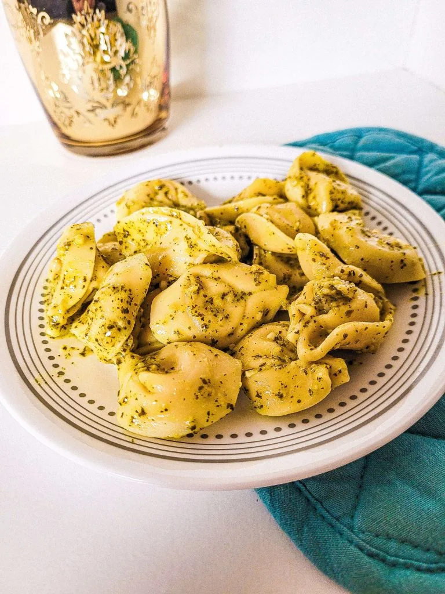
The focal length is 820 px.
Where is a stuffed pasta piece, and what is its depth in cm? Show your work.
Pixel: (216, 304)
Opposite edges: (150, 321), (287, 287)
Span in pixels = √((287 - 150)² + (321 - 287)²) = 141 px
Real span ≈ 4.9 cm
Depth = focal length × real span / span in pixels = 820 × 4.9 / 141 = 28.5 cm
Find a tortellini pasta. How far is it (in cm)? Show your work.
Pixel: (228, 297)
Opposite edges: (47, 332), (418, 258)
Span in pixels = √((418 - 47)² + (332 - 258)²) = 378 px
Real span ≈ 13.4 cm
Depth = focal length × real span / span in pixels = 820 × 13.4 / 378 = 29.1 cm
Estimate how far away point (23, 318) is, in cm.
29.6
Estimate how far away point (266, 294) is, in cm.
29.0
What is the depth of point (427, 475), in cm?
25.2
